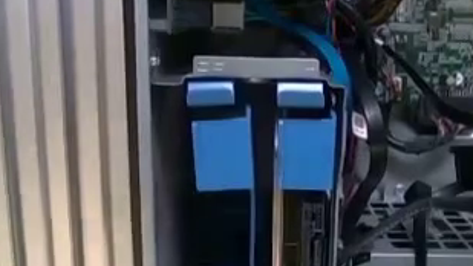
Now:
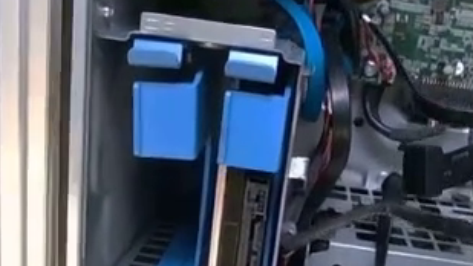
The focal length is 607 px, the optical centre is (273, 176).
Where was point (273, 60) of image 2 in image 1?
[319, 87]
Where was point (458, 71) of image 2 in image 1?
[458, 81]
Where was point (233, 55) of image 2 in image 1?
[281, 87]
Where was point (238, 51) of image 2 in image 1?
[285, 82]
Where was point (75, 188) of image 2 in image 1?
[148, 228]
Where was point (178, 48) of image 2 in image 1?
[230, 85]
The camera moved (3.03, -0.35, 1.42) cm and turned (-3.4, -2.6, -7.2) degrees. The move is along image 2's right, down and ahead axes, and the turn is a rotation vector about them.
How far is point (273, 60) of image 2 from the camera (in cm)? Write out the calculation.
Match in image 1: (319, 87)
Lens distortion: small
Corrected for the turn = (319, 87) rotated by (3.4, 2.6, 7.2) degrees = (361, 58)
Disparity in x = 361 - 273 = 88 px
Pixels from centre = 361 - 273 = 88 px
Depth = (focal length * move right - pixels from centre * move ahead) / disparity = (607 * 3.03 - 88 * 1.42) / 88 = (1839.21 - 124.96) / 88 = 1714.25 / 88 = 19.5 cm
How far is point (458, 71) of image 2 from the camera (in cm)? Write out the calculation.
Match in image 1: (458, 81)
Lens distortion: small
Corrected for the turn = (458, 81) rotated by (3.4, 2.6, 7.2) degrees = (504, 68)
Disparity in x = 504 - 458 = 46 px
Pixels from centre = 504 - 273 = 231 px
Depth = (focal length * move right - pixels from centre * move ahead) / disparity = (607 * 3.03 - 231 * 1.42) / 46 = (1839.21 - 328.02) / 46 = 1511.19 / 46 = 32.9 cm
